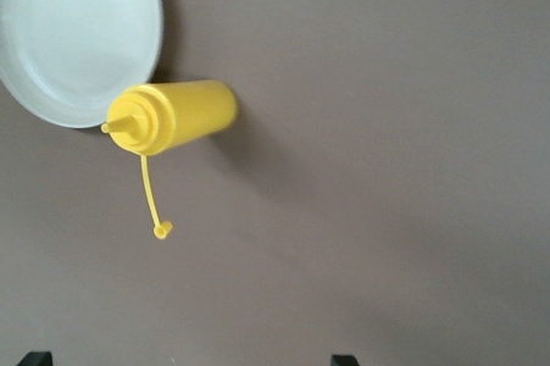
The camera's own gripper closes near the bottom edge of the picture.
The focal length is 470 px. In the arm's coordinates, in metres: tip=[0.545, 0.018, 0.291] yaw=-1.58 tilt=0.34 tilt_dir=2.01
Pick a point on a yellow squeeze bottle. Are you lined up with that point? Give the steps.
Yellow squeeze bottle: at (155, 117)
Going straight down, the gripper lands at: (308, 179)
Offset right in the picture ≈ -0.083 m
Offset up in the picture ≈ 0.069 m
Picture right, in the arm's axes = (cos(yaw), sin(yaw)) = (cos(-1.58), sin(-1.58)) = (-0.009, -1.000)
Picture up, in the arm's axes = (-sin(yaw), cos(yaw)) = (1.000, -0.009)
Move = offset right × picture right + offset up × picture up = -0.083 × (-0.009, -1.000) + 0.069 × (1.000, -0.009) = (0.070, 0.082) m
Goal = tip + move = (0.545, 0.018) + (0.070, 0.082) = (0.615, 0.100) m
Distance to move = √(0.070² + 0.082²) = 0.108 m
Lined up (within 0.02 m)? 0.108 ≥ 0.02, so no
